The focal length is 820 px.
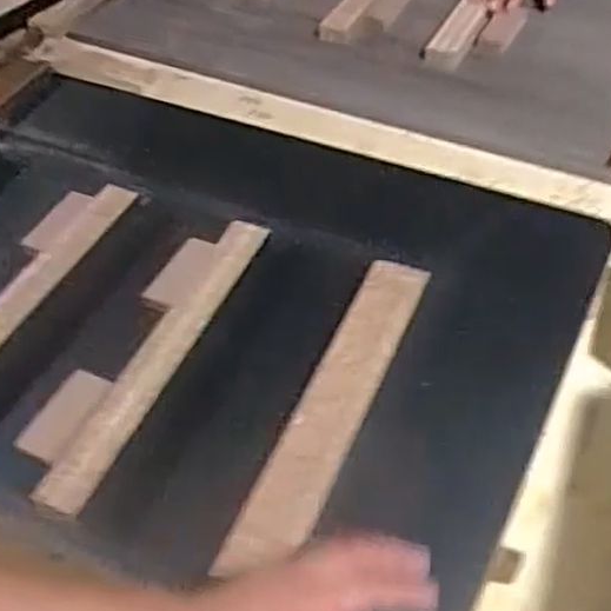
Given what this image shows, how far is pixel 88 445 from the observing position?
642 mm

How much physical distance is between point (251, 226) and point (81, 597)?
40.1cm

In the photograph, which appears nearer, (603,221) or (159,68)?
(603,221)

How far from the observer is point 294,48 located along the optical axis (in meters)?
0.996

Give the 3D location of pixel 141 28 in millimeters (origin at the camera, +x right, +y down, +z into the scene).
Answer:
(-209, -356, 1076)

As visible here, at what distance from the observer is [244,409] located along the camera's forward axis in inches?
25.47

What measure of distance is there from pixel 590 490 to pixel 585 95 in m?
0.472

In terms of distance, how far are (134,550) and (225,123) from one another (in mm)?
499

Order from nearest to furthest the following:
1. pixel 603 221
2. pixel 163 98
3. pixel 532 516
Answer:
pixel 532 516, pixel 603 221, pixel 163 98

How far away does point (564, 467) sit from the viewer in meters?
0.619

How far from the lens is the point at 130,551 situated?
59.4 cm

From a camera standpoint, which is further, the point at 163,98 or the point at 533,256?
the point at 163,98

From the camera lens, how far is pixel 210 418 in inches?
25.38

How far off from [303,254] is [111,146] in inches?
11.22

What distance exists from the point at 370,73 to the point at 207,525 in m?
0.584

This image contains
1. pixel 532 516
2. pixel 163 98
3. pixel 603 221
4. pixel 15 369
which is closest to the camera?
pixel 532 516

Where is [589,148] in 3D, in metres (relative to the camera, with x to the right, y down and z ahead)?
(0.296, -0.163, 0.835)

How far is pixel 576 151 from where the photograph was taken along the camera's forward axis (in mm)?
837

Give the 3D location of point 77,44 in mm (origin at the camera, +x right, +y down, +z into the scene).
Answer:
(-289, -332, 1067)

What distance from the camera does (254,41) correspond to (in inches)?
39.83

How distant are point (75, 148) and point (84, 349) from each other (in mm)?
302

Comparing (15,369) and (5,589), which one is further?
(15,369)

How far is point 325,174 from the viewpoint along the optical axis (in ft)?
2.775
